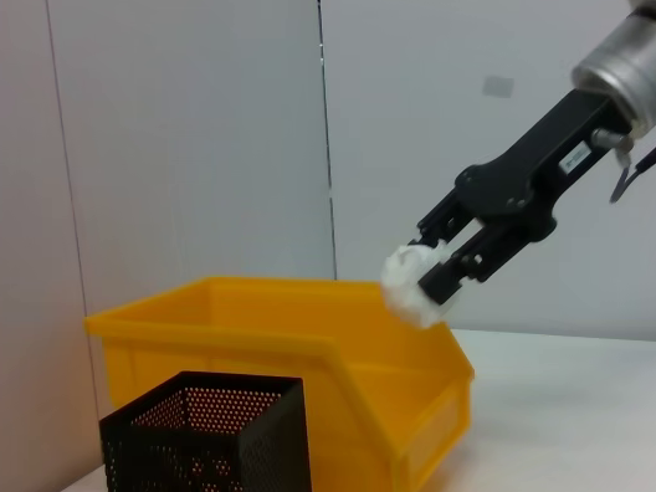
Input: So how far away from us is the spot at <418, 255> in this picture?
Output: 45.3cm
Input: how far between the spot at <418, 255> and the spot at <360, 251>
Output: 44.1cm
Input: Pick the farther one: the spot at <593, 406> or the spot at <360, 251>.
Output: the spot at <360, 251>
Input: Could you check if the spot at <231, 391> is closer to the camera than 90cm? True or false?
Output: true
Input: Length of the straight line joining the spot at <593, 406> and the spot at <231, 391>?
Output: 34.5cm
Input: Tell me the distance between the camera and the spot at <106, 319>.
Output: 48.4cm
